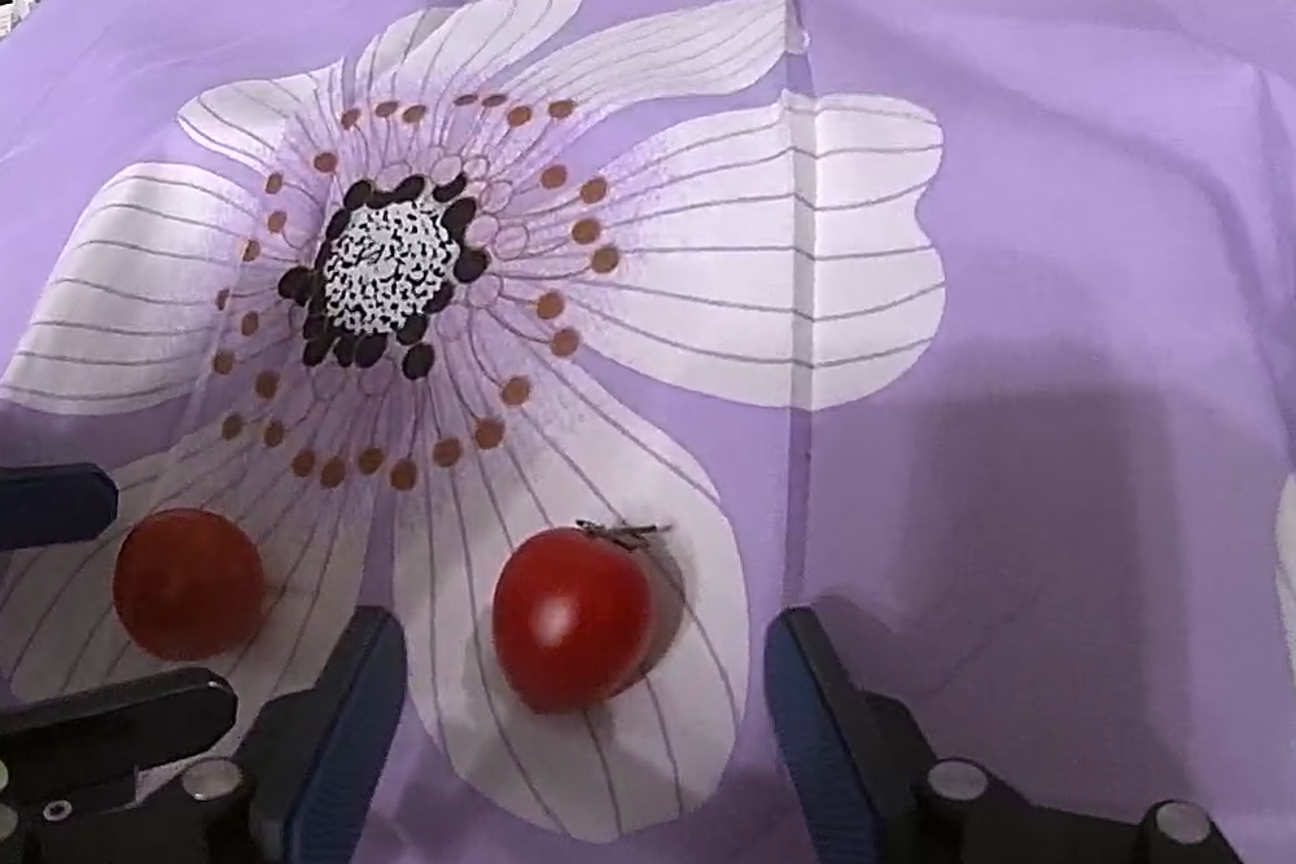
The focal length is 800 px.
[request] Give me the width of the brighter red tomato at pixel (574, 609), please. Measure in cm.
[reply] 2.6
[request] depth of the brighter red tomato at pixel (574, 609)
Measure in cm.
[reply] 12.2
